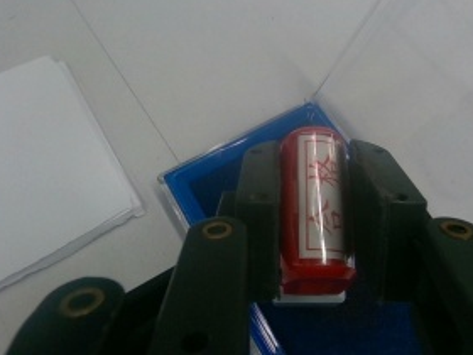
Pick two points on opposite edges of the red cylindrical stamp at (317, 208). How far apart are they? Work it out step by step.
True size ≈ 4.7 cm
Endpoints: (317, 127), (317, 293)
Apparent size = 293 - 127 = 166 px
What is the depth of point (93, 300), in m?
0.058
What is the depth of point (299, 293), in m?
0.098
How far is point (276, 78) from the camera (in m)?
0.211
